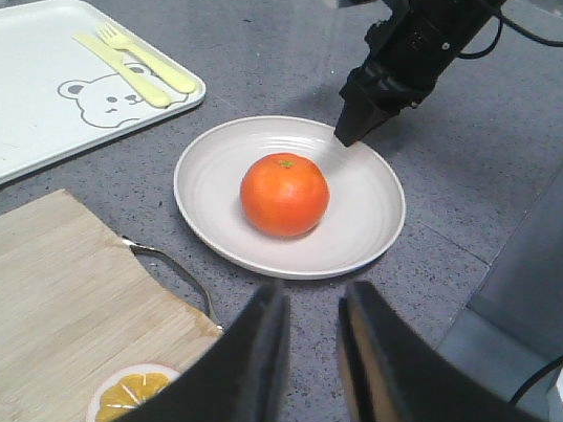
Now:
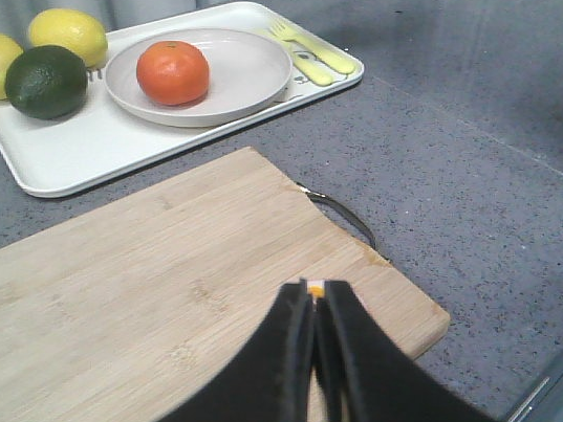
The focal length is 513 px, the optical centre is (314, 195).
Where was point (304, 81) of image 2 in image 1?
[137, 100]
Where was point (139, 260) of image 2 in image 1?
out of view
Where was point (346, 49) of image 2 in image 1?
[186, 64]
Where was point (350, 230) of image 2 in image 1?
[182, 291]
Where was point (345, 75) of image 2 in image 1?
[185, 95]
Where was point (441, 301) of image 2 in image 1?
hidden
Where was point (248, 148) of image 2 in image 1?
[62, 191]
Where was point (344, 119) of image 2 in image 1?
[182, 149]
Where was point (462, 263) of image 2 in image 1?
[302, 318]
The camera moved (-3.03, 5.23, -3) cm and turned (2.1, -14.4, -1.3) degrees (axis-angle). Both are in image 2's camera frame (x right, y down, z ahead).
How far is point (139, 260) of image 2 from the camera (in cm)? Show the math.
In image 1: out of view, so can't triangulate
Depth ≈ 36.5 cm
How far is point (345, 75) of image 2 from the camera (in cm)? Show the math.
In image 1: (185, 95)
Lens distortion: small
With the camera's turn undone = (185, 95) rotated by (-2.1, 14.4, 1.3) degrees = (319, 116)
Disparity in y = 116 - 75 = 41 px
Pixels from centre = 116 - 195 = -79 px
Depth = (focal length * move down - pixels from centre * move ahead) / disparity = (513 * 5.23 - (-79) * (-3)) / 41 = (2682.99 - 237) / 41 = 2445.99 / 41 = 59.7 cm
